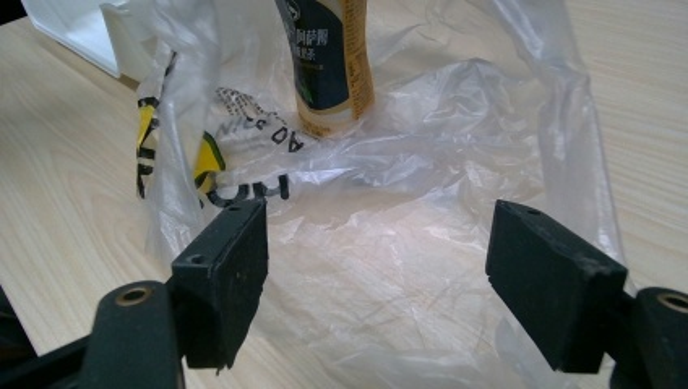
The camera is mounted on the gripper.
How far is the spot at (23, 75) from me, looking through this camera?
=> Approximately 39.2cm
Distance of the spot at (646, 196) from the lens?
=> Approximately 21.0cm
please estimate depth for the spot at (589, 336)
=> Approximately 6.9cm
